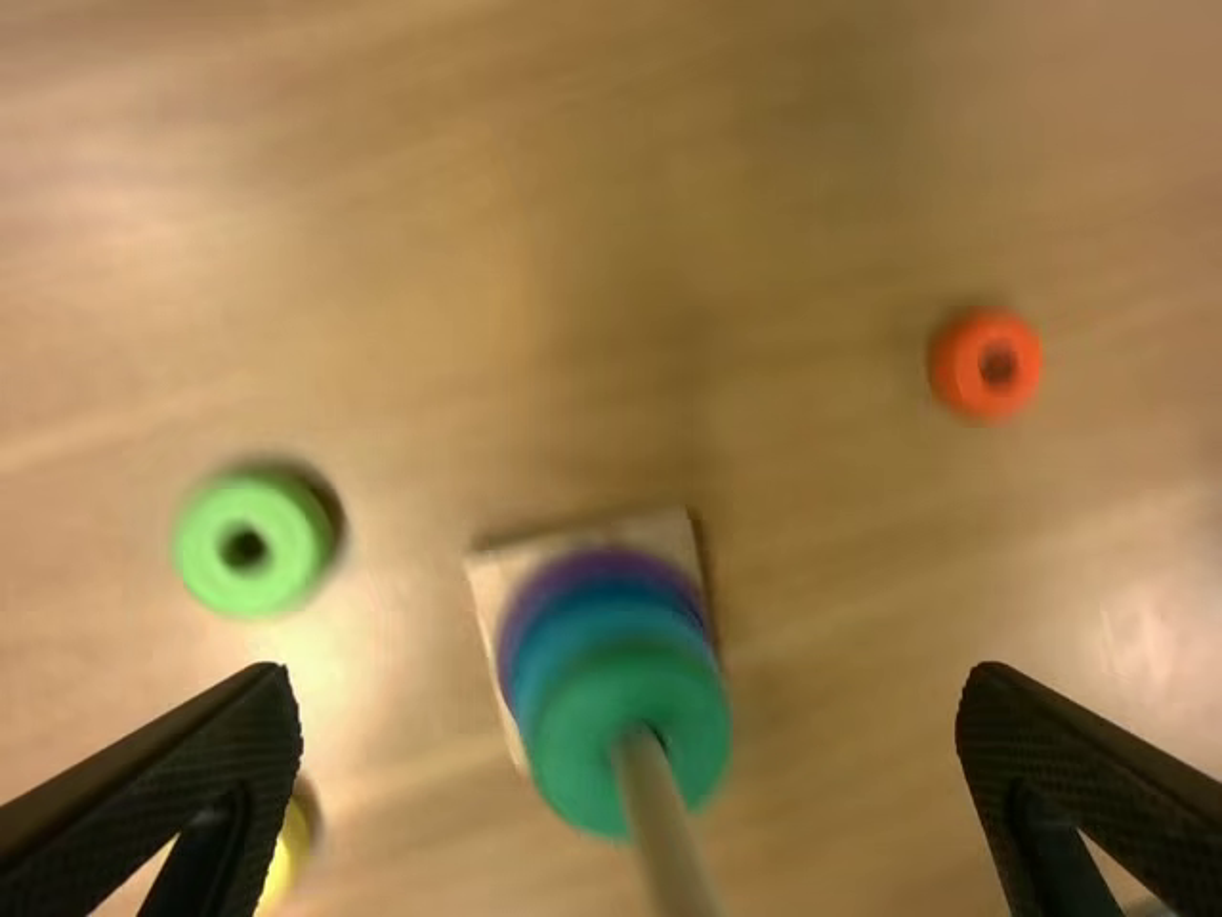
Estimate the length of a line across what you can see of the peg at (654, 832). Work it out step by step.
True span ≈ 1.3 cm
Opposite edges: (632, 840), (686, 821)
Apparent span = sqrt((686 - 632)^2 + (840 - 821)^2) = 57 px
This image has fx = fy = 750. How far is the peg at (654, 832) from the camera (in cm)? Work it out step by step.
Distance from the camera = focal length * true span / apparent span = 750 * 1.3 / 57 = 17.1 cm
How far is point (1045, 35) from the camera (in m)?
0.294
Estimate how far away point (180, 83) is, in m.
0.252
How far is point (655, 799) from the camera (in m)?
0.173
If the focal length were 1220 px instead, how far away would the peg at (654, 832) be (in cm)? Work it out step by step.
Distance from the camera = focal length * true span / apparent span = 1220 * 1.3 / 57 = 27.8 cm
